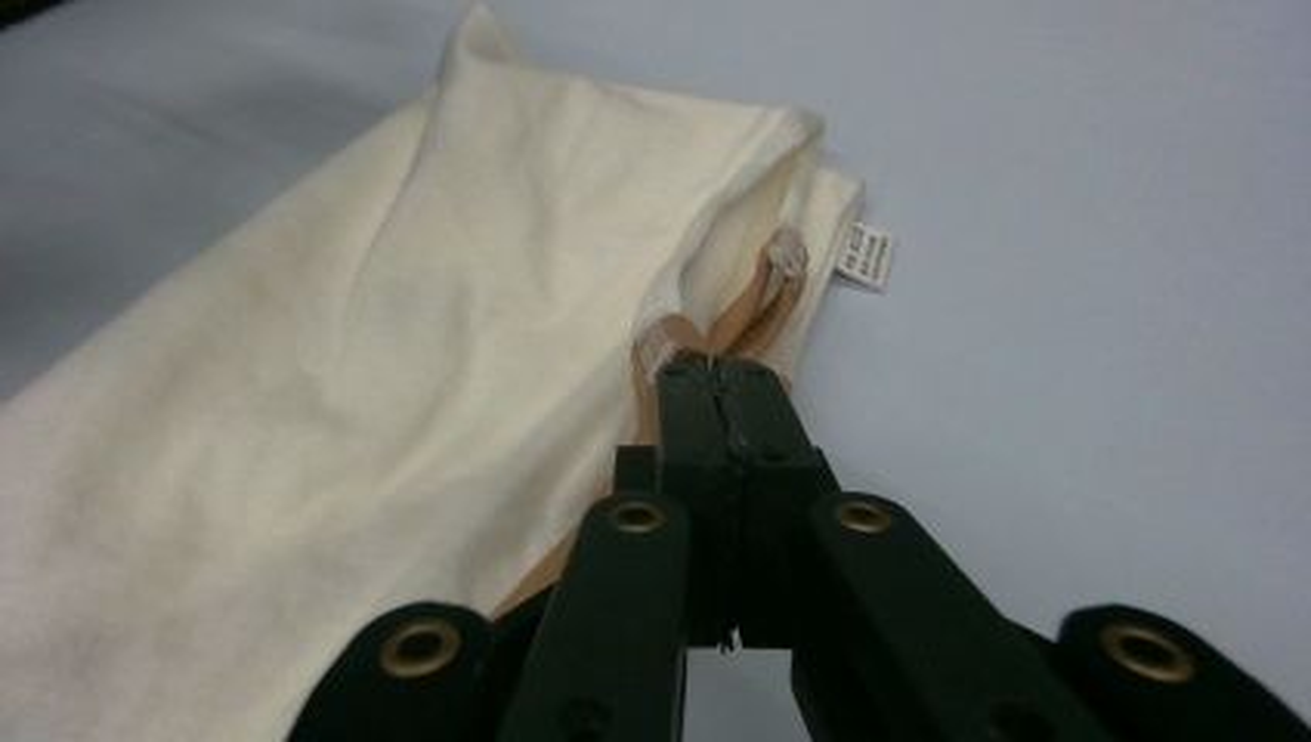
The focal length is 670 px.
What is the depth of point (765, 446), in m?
0.08
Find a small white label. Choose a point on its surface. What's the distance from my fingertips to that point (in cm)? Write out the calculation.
Where the fingertips would meet: at (706, 421), depth ≈ 11.2 cm
Small white label: at (867, 258), depth ≈ 17.1 cm
Forward = object depth − fingertip depth = 17.1 − 11.2 = 5.9 cm
Right of the fingertips ≈ 4.6 cm
Down from the fingertips ≈ -3.7 cm
Straight-line distance = √(forward² + right² + down²) = √(5.9² + 4.6² + (-3.7)²) = 8.3 cm
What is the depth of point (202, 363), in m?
0.14
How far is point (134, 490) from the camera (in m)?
0.11
